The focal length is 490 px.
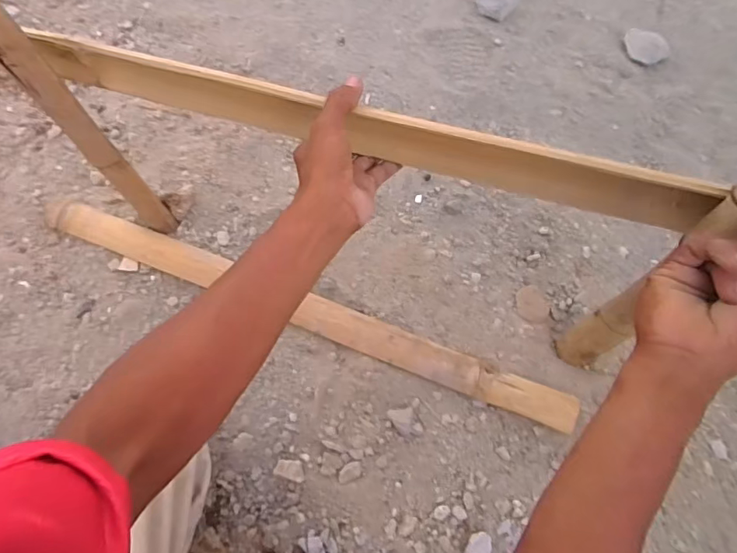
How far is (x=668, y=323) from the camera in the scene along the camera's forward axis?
328 mm

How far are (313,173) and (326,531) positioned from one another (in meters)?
0.455

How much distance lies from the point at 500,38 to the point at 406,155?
560mm

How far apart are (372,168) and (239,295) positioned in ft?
0.644

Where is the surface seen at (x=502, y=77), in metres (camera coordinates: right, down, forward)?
(0.232, -0.345, 0.856)

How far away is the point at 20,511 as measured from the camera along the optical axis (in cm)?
18.2

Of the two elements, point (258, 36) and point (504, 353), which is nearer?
point (504, 353)

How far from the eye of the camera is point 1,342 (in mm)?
692

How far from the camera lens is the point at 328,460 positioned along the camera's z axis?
0.630 m

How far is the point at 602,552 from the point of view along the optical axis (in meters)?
0.321

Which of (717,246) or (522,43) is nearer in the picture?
(717,246)

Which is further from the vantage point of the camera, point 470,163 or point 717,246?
point 470,163

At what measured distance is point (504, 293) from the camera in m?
0.705

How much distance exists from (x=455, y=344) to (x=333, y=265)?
0.207m

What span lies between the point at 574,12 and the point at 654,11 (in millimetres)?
165

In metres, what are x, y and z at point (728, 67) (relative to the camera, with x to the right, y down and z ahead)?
(0.648, -0.376, 0.892)

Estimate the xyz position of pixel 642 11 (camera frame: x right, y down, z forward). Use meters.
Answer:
(0.531, -0.515, 0.959)

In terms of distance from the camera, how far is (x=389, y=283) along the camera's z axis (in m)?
0.709

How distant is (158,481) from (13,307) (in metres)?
0.541

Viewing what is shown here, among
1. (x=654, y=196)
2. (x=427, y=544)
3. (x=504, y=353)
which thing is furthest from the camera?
(x=504, y=353)

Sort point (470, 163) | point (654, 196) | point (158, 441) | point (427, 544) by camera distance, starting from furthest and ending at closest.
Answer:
1. point (427, 544)
2. point (470, 163)
3. point (654, 196)
4. point (158, 441)

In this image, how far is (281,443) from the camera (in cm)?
63.4

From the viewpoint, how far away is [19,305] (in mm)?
709
